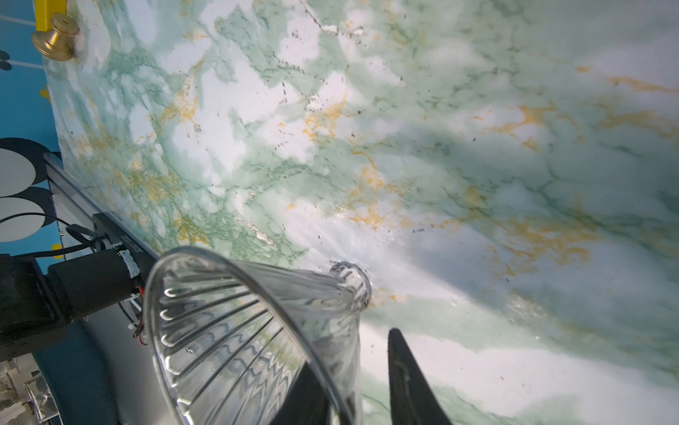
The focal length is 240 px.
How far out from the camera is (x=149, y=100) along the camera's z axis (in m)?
0.221

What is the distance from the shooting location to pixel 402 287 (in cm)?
13.6

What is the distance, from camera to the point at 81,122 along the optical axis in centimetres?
30.4

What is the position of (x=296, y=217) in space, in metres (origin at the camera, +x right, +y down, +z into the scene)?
(-0.043, 0.007, 0.164)

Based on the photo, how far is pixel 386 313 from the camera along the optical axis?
5.72 inches

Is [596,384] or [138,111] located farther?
[138,111]

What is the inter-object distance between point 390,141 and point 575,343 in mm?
118

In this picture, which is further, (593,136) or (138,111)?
(138,111)

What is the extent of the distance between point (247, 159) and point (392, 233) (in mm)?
120

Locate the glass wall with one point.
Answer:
[239, 331]

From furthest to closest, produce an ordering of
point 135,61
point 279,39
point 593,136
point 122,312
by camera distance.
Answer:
1. point 122,312
2. point 135,61
3. point 279,39
4. point 593,136

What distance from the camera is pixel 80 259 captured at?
10.40 inches

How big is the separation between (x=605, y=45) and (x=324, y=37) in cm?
11.8

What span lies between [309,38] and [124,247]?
34.2 centimetres

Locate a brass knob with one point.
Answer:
[55, 40]

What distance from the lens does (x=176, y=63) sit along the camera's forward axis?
0.629ft

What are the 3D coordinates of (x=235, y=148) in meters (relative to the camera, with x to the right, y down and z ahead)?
(-0.093, -0.041, 0.179)

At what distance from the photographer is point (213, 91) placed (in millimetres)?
178

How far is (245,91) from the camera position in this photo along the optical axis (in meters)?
0.162
